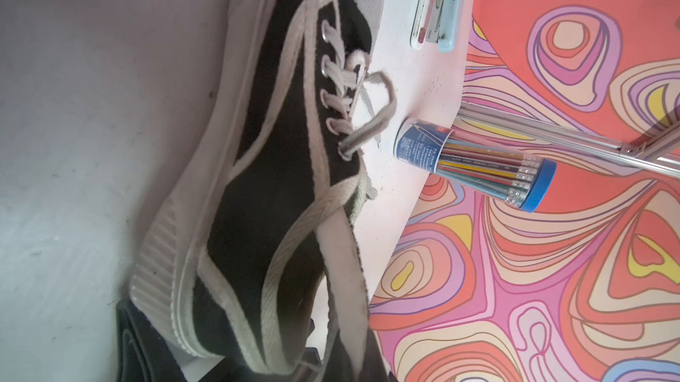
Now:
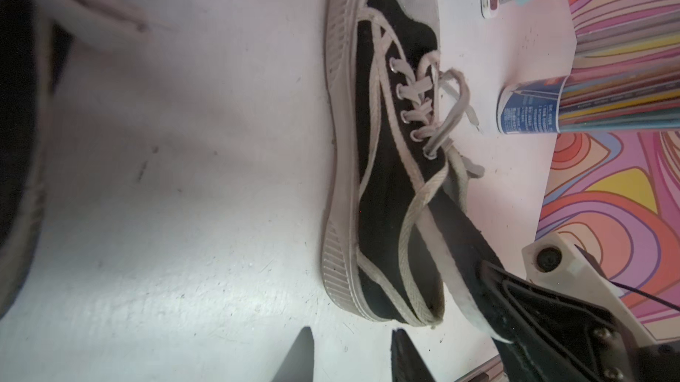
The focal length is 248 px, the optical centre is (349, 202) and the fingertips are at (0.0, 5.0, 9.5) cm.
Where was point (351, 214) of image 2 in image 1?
[209, 199]
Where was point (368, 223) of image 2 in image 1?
[232, 218]
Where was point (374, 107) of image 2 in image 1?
[286, 62]
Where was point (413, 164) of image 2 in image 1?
[323, 156]
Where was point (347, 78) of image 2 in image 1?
[259, 9]
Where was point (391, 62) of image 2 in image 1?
[323, 25]
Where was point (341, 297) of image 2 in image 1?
[154, 317]
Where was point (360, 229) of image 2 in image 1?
[217, 224]
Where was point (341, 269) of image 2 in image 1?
[165, 276]
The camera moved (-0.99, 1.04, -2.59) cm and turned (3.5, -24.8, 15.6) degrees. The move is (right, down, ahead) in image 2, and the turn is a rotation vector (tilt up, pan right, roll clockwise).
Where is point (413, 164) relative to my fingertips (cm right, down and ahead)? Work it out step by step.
In image 1: (323, 156)
Lens distortion: small
Corrected for the turn = (323, 156) rotated by (-3.5, 24.8, -15.6) degrees = (422, 164)
Shift in x = 422 - 413 = 9 px, too small to triangulate
Depth by eye: about 13.2 cm
Right of the camera = (x - centre x) * depth / focal length = (413 - 349) * 13.2 / 248 = 3.4 cm
Down from the camera = (y - centre y) * depth / focal length = (164 - 202) * 13.2 / 248 = -2.0 cm
Offset = (right, down, depth) - fingertips = (3.4, -2.0, 13.2) - (0.0, 5.0, 9.5) = (3.4, -7.0, 3.7) cm
If I closed now, would that point be between the fingertips? no
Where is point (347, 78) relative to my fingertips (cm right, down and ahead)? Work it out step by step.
In image 1: (259, 9)
Lens distortion: small, but non-square pixels can throw off triangulation
Depth by eye: about 15.2 cm
Right of the camera: about -0.1 cm
Down from the camera: about -7.1 cm
Offset = (right, down, depth) - fingertips = (-0.1, -7.1, 15.2) - (0.0, 5.0, 9.5) = (-0.1, -12.1, 5.7) cm
If I closed now, would that point be between the fingertips? no
